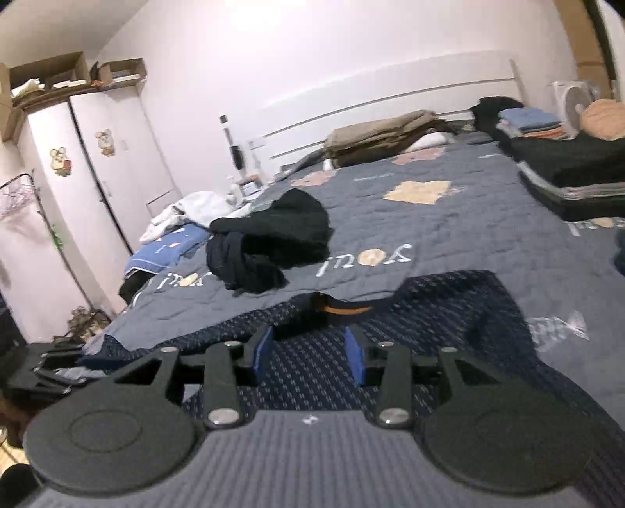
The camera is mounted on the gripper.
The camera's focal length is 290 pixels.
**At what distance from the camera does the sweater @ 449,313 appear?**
34.6 centimetres from the camera.

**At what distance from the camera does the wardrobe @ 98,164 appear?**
169.4 centimetres from the camera.

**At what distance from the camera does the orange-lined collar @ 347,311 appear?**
44.8 centimetres from the camera.

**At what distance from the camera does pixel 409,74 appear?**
134.7 centimetres from the camera.

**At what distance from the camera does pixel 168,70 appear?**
181.4 centimetres from the camera.

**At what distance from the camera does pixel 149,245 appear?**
118.6 centimetres from the camera.

